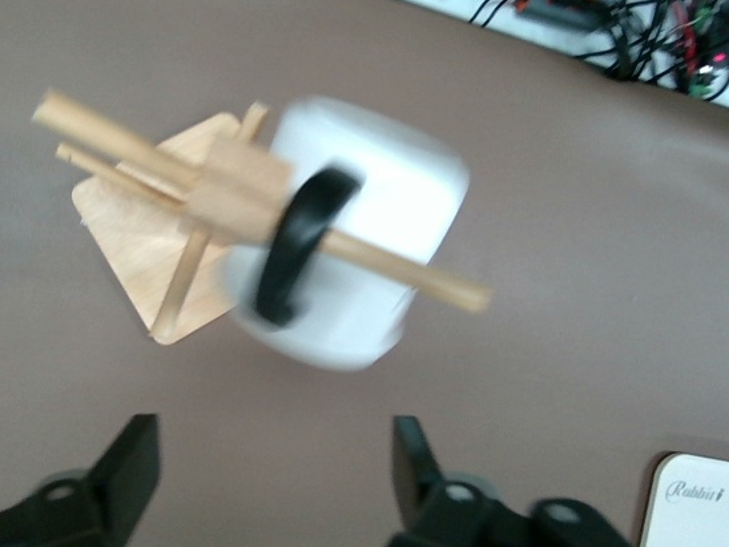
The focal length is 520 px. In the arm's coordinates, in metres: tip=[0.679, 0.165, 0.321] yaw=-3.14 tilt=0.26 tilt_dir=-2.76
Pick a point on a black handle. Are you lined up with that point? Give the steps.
Black handle: pixel (294, 248)
Spot straight below the gripper: (214, 328)
Offset right in the image: about 0.005 m
Offset up in the image: about 0.065 m
Image right, in the arm's axes = (cos(yaw), sin(yaw)) = (cos(-3.14), sin(-3.14)) = (-1.000, -0.002)
Image up, in the arm's axes = (-sin(yaw), cos(yaw)) = (0.002, -1.000)
Move = offset right * image right + offset up * image up = 0.005 * (-1.000, -0.002) + 0.065 * (0.002, -1.000) = (-0.005, -0.065) m
Target = tip + move = (0.679, 0.165) + (-0.005, -0.065) = (0.674, 0.100) m
Length of the move = sqrt((-0.005)^2 + (-0.065)^2) = 0.065 m
Lined up (within 0.02 m)? 0.065 >= 0.02, so no
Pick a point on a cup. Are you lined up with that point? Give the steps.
Cup: pixel (353, 232)
Spot straight below the gripper: (214, 328)
Offset right in the image: about 0.034 m
Offset up in the image: about 0.072 m
Image right, in the arm's axes = (cos(yaw), sin(yaw)) = (cos(-3.14), sin(-3.14)) = (-1.000, -0.002)
Image up, in the arm's axes = (-sin(yaw), cos(yaw)) = (0.002, -1.000)
Move = offset right * image right + offset up * image up = 0.034 * (-1.000, -0.002) + 0.072 * (0.002, -1.000) = (-0.034, -0.072) m
Target = tip + move = (0.679, 0.165) + (-0.034, -0.072) = (0.645, 0.093) m
Length of the move = sqrt((-0.034)^2 + (-0.072)^2) = 0.080 m
Lined up (within 0.02 m)? 0.080 >= 0.02, so no
